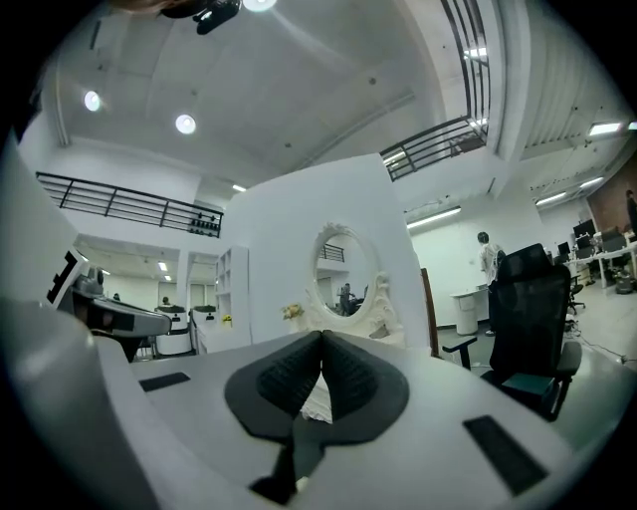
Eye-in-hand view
the spot at (228,156) depth (m):
4.0
the spot at (204,231) z-depth (m):
3.5
the spot at (258,223) or the spot at (237,151) in front:
spot at (258,223)
camera-nearest of the spot at (202,214) and the spot at (293,146):
spot at (202,214)
the spot at (345,305) depth (from camera) (m):
1.0
